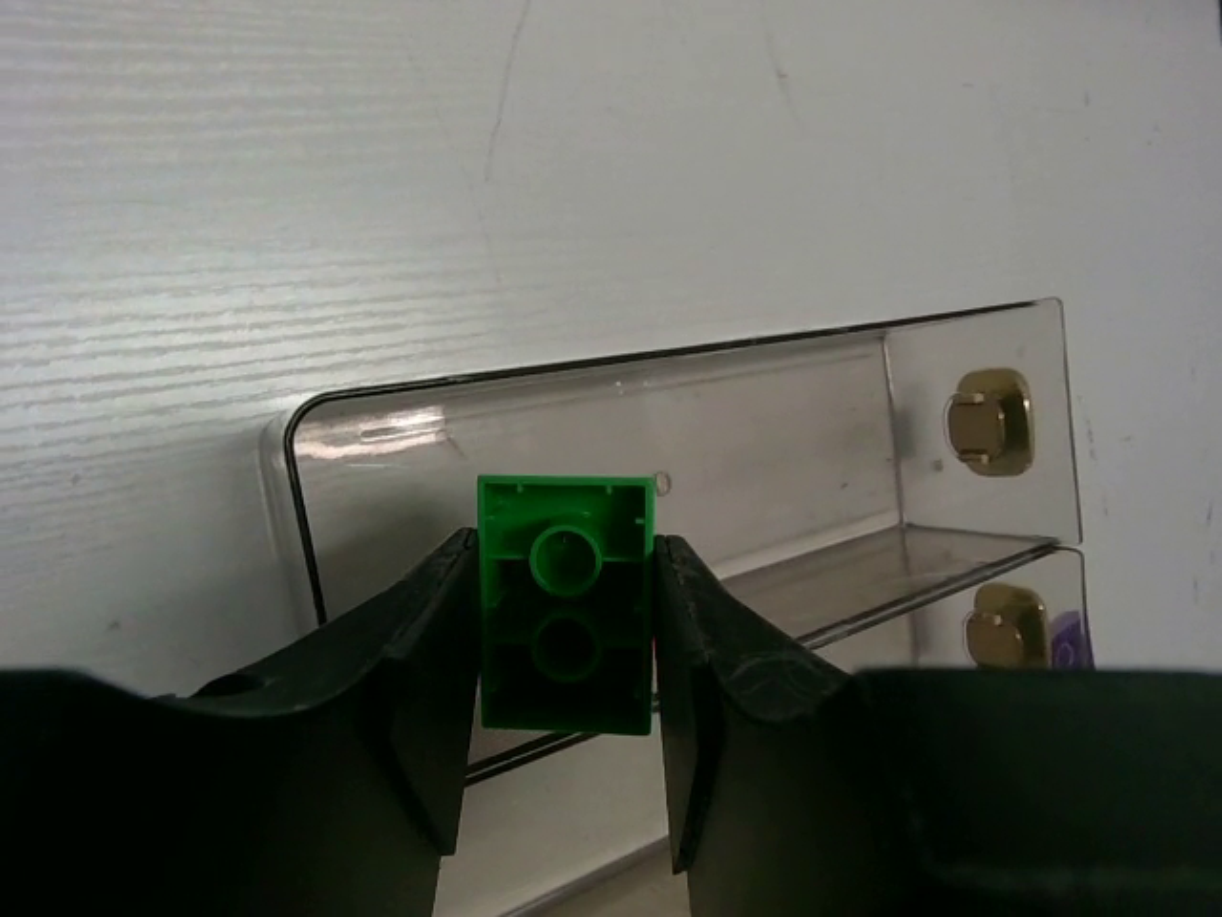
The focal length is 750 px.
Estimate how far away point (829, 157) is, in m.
0.270
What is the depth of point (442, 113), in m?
0.202
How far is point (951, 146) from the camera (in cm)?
30.2
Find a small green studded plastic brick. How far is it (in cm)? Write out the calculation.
Pixel: (566, 543)
Opposite edges: (563, 729), (566, 477)
Span in pixels = √((566 − 563)² + (729 − 477)²) = 252 px
Actual span ≈ 4.5 cm
Distance = focal length × actual span / span in pixels = 750 × 4.5 / 252 = 13.4 cm
